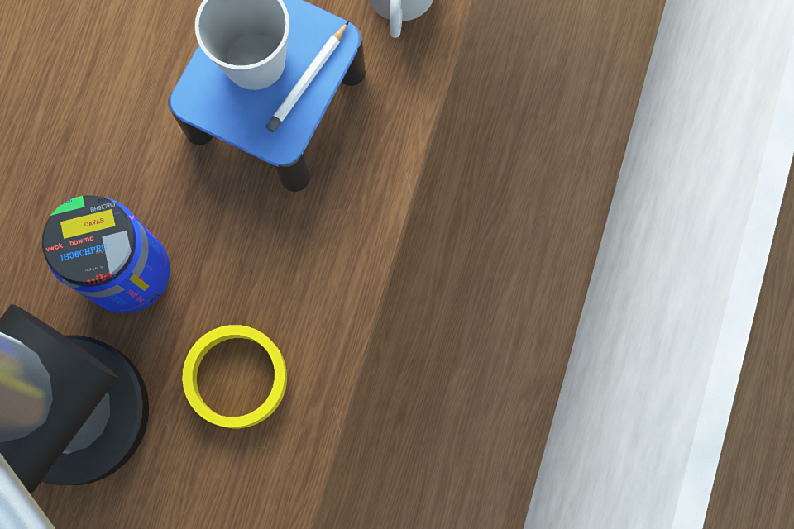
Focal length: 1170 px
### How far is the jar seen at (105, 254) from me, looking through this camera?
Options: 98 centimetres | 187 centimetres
98 centimetres

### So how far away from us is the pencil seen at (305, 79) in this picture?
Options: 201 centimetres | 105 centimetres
105 centimetres

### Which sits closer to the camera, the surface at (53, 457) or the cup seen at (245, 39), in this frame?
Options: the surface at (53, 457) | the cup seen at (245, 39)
the surface at (53, 457)

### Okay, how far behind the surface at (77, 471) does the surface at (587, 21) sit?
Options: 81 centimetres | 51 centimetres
81 centimetres

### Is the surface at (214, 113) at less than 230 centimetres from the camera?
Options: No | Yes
Yes

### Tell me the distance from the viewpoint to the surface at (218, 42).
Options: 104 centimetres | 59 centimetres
104 centimetres

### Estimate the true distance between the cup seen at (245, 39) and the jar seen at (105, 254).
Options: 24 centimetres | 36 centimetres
24 centimetres

